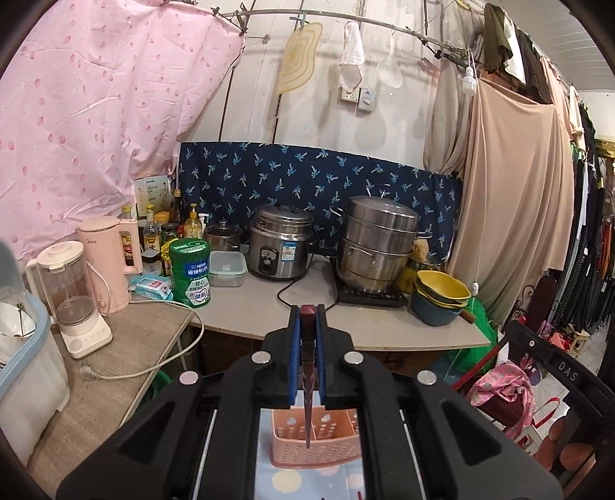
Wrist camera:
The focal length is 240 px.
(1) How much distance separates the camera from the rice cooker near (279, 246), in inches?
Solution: The depth is 33.0 in.
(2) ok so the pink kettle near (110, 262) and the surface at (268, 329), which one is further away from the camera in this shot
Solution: The surface at (268, 329), by depth.
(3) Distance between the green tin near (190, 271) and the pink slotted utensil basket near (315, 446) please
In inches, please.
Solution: Approximately 20.9 in.
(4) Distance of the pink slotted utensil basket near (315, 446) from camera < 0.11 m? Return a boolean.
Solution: False
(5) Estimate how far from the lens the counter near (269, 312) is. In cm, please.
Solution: That's 71.3 cm.
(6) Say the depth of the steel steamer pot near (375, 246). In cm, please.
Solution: That's 76.5 cm.
